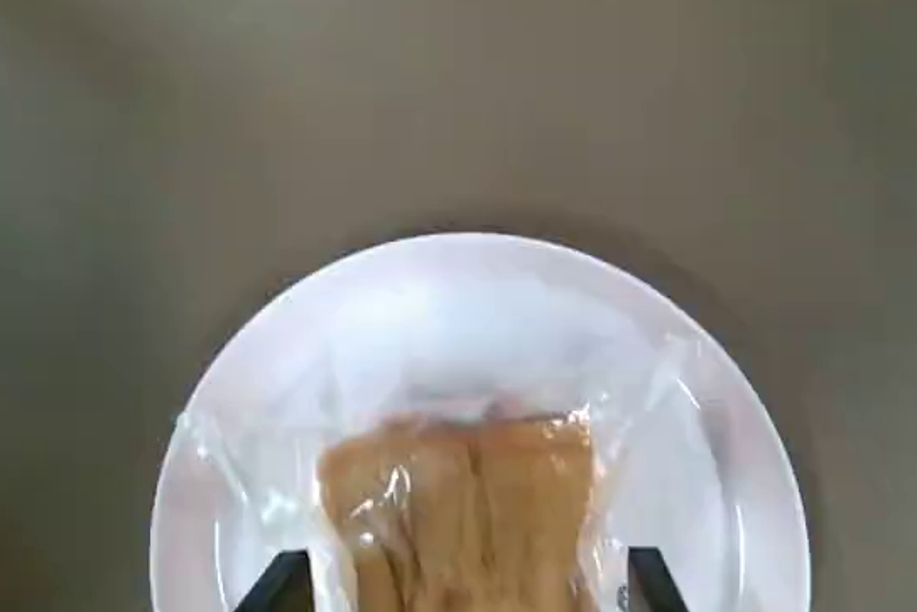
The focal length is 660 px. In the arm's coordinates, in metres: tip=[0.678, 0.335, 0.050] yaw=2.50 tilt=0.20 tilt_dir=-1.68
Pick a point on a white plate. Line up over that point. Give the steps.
White plate: at (473, 283)
Going straight down, the gripper lands at: (488, 536)
Gap right in the image ≈ -0.005 m
Gap up in the image ≈ 0.071 m
Image right, in the arm's axes = (cos(yaw), sin(yaw)) = (cos(2.50), sin(2.50)) = (-0.801, 0.598)
Image up, in the arm's axes = (-sin(yaw), cos(yaw)) = (-0.598, -0.801)
Move = gap right × image right + gap up × image up = -0.005 × (-0.801, 0.598) + 0.071 × (-0.598, -0.801) = (-0.038, -0.060) m
New position = tip + move = (0.678, 0.335) + (-0.038, -0.060) = (0.640, 0.275) m
Length of the move = √((-0.038)² + (-0.060)²) = 0.071 m
Lined up before moving (within 0.02 m)? 0.071 ≥ 0.02, so no
